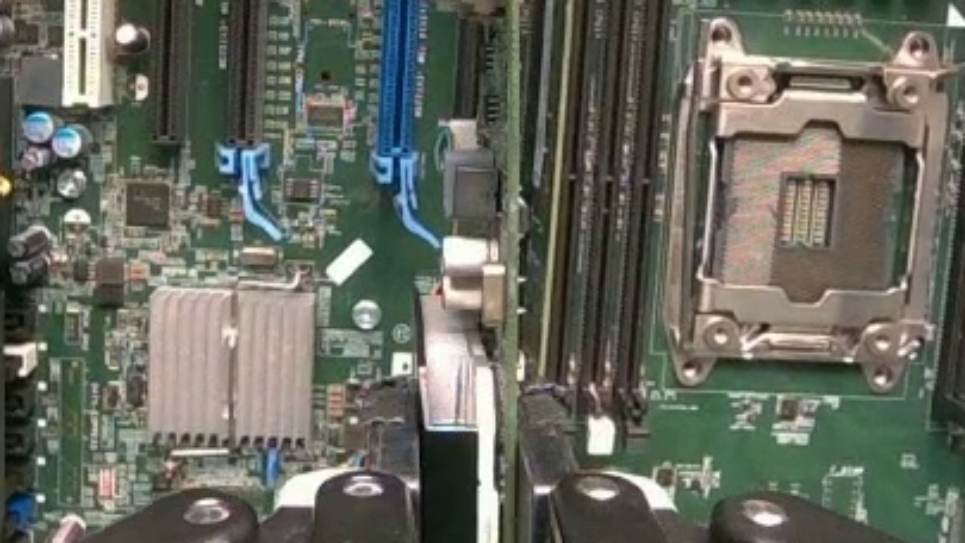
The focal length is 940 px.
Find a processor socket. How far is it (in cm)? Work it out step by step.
Position in the image: (808, 203)
Opposite edges: (795, 360), (815, 61)
Size in pixels = √((815 − 795)² + (360 − 61)²) = 300 px
Real size ≈ 8.4 cm
Distance = focal length × real size / size in pixels = 940 × 8.4 / 300 = 26.3 cm
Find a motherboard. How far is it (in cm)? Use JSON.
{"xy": [665, 127], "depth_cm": 25.9}
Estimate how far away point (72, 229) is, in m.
0.26
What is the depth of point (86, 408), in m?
0.26
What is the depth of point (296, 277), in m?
0.26
